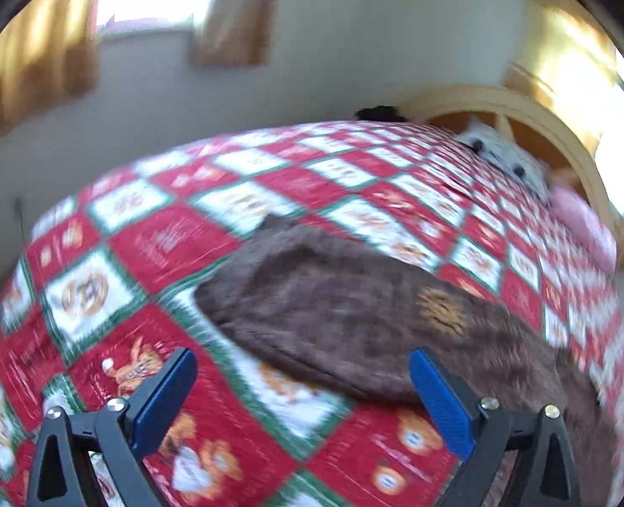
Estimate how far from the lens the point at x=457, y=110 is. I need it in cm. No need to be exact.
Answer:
I'd estimate 129 cm.
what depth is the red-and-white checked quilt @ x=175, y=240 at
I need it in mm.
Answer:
Somewhere near 210 mm.
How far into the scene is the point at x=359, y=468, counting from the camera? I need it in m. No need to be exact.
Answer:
Roughly 0.11 m from the viewpoint.
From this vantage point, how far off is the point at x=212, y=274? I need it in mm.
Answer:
I'd say 190 mm.
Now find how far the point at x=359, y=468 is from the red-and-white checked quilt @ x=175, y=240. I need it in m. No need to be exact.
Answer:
Roughly 0.23 m.
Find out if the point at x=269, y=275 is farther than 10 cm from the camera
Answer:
Yes.
